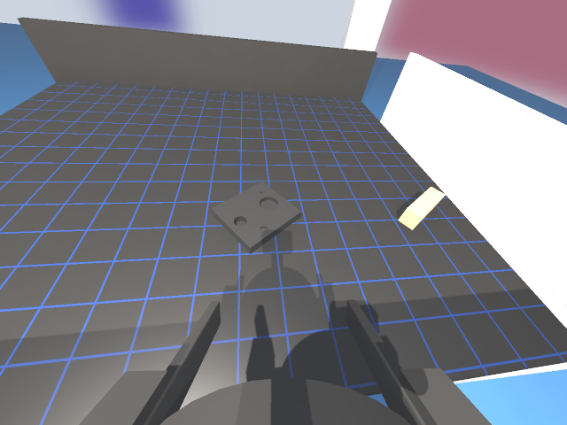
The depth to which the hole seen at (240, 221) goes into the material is 1 cm.
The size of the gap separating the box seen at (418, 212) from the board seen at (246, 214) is 17 cm.
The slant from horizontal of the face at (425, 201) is 0 deg.
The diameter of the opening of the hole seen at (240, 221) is 2 cm.
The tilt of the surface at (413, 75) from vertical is 0 deg.
